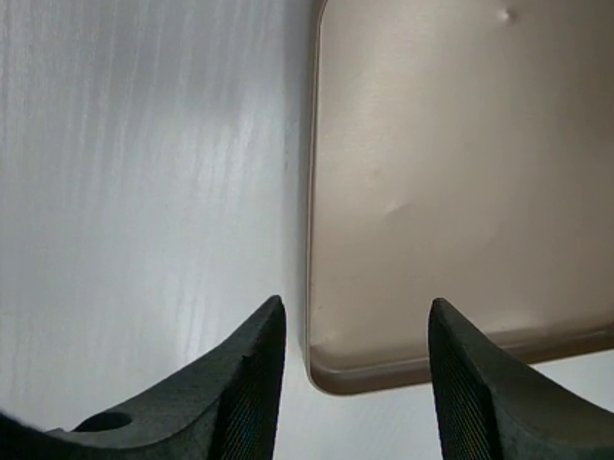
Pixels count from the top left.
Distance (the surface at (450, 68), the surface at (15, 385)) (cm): 20.3
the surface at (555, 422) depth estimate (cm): 6.8
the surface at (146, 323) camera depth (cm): 23.1
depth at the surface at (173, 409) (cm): 8.0
